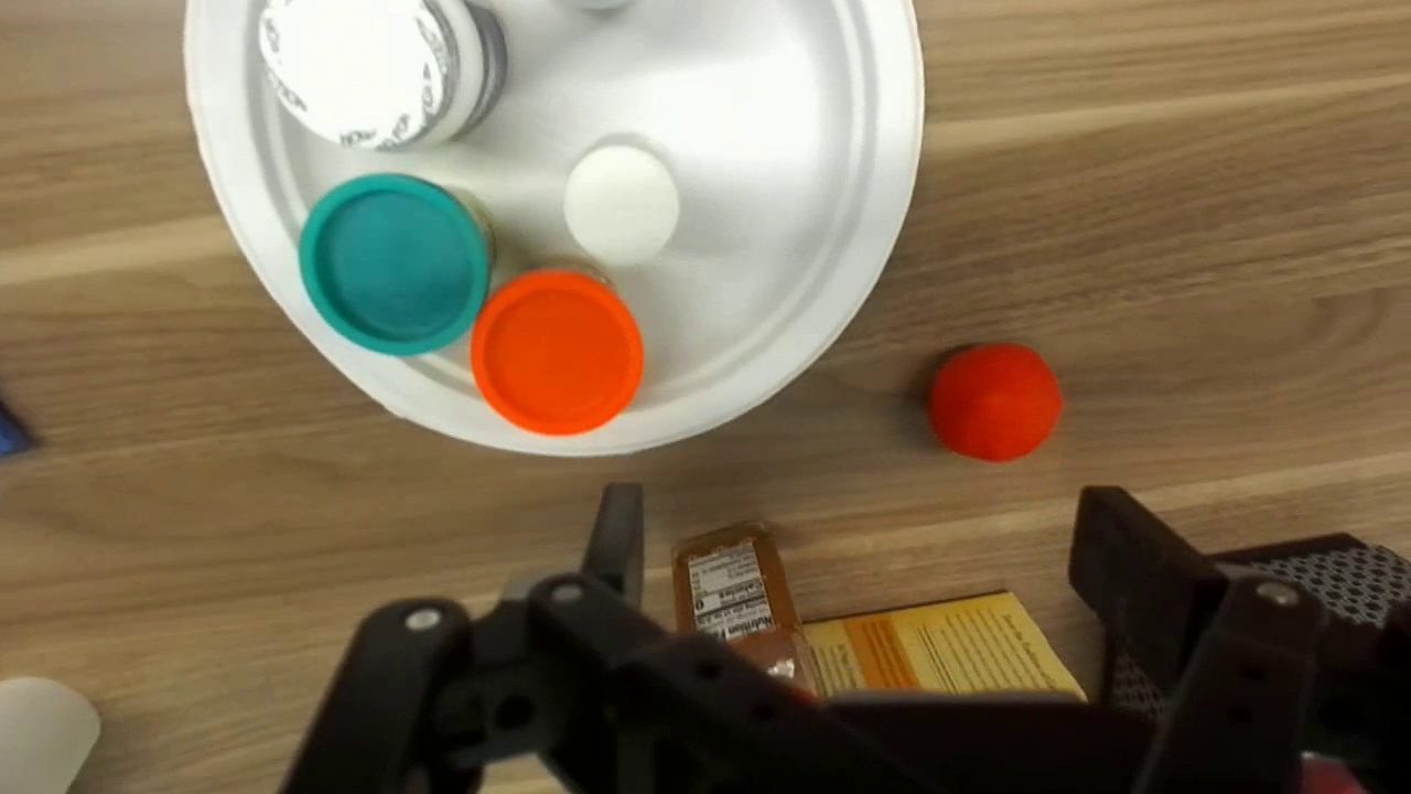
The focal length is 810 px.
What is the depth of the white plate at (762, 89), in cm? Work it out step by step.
Actual size ~ 21.0 cm
Edge pixels: (232, 228), (900, 228)
Apparent size = 900 - 232 = 668 px
Depth = focal length * actual size / apparent size = 810 * 21.0 / 668 = 25.5 cm
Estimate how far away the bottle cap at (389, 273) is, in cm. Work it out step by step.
Actual size ~ 5.0 cm
Edge pixels: (355, 342), (433, 185)
Apparent size = sqrt((433 - 355)**2 + (342 - 185)**2) = 175 px
Depth = focal length * actual size / apparent size = 810 * 5.0 / 175 = 23.1 cm
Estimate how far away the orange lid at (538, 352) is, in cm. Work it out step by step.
Actual size ~ 5.0 cm
Edge pixels: (471, 352), (643, 352)
Apparent size = 643 - 471 = 172 px
Depth = focal length * actual size / apparent size = 810 * 5.0 / 172 = 23.5 cm
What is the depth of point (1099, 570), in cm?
15.0
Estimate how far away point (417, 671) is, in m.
0.10
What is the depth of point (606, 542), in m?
0.13
